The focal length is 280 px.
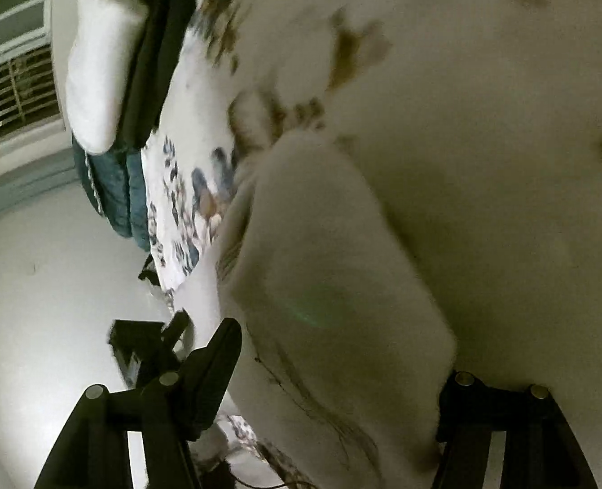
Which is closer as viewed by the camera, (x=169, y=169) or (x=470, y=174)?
(x=470, y=174)

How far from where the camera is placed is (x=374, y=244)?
0.087 m

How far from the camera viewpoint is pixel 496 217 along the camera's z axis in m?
0.059

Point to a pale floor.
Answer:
(48, 287)

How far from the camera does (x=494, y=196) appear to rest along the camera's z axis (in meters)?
0.058

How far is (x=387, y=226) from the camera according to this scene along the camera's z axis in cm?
8.5

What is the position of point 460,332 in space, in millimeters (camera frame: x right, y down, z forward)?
(53, 29, 78)

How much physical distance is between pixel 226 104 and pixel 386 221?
137 mm

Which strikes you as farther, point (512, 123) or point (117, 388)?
point (117, 388)

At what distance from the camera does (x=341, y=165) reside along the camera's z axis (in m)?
0.089

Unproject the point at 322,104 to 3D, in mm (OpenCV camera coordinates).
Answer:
(8, -55, 98)

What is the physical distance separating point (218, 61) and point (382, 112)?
0.481 ft

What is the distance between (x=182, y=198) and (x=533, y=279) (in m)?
0.332

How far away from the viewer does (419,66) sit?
6.1 cm

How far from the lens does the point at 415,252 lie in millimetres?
85

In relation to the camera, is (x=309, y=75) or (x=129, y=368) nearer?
(x=309, y=75)

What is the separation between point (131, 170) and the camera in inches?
24.34

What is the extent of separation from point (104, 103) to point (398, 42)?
13.85 inches
